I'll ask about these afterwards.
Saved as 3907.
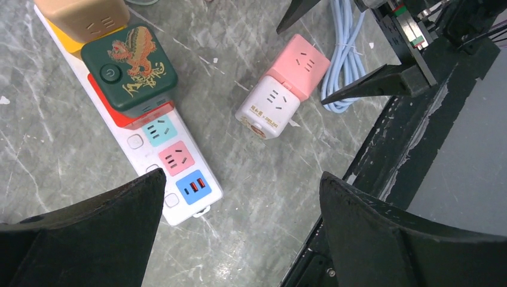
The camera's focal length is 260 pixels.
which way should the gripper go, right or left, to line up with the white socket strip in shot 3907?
left
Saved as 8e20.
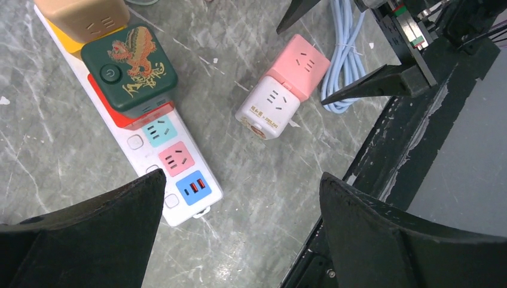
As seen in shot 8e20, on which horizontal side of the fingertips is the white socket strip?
left
